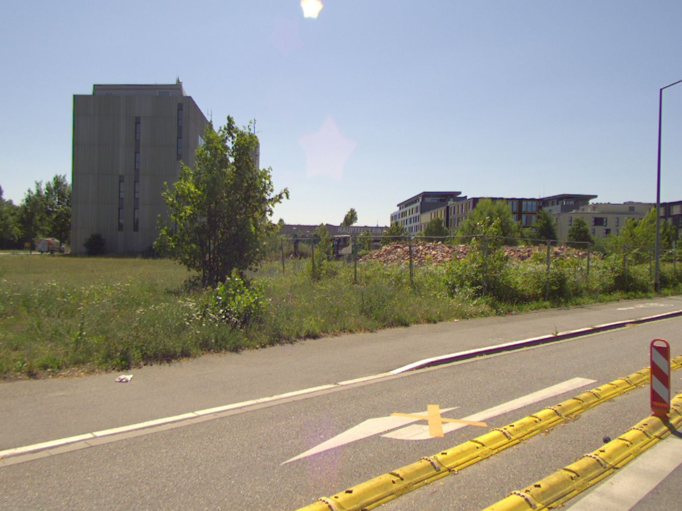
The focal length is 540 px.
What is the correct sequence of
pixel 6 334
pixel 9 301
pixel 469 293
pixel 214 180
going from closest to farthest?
pixel 6 334, pixel 9 301, pixel 469 293, pixel 214 180

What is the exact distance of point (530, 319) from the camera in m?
12.9

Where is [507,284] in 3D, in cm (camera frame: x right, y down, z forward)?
(466, 78, 1589)

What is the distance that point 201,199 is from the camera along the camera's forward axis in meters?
17.1

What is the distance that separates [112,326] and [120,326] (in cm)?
11

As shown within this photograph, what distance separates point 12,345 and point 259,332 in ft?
11.5

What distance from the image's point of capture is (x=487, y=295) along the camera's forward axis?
14328mm

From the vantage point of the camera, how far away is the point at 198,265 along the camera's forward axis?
1606cm

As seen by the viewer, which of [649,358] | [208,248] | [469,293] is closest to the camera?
[649,358]

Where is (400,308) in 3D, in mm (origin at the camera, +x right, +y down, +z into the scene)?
(1242, 1089, 11676)

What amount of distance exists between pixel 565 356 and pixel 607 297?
12077 mm

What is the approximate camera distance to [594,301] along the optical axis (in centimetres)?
1824

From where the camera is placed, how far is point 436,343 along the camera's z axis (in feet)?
29.9

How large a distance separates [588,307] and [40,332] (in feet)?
47.4

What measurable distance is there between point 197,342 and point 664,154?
22602mm

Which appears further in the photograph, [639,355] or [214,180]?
[214,180]

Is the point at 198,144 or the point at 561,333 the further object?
the point at 198,144

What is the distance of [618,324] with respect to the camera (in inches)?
520

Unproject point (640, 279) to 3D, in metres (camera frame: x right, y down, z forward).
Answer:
(12.00, 0.92, 23.29)

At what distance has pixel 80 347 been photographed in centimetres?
684

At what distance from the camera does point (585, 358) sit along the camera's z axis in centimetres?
863

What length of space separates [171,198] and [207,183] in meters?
1.61

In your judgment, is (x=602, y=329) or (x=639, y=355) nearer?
(x=639, y=355)
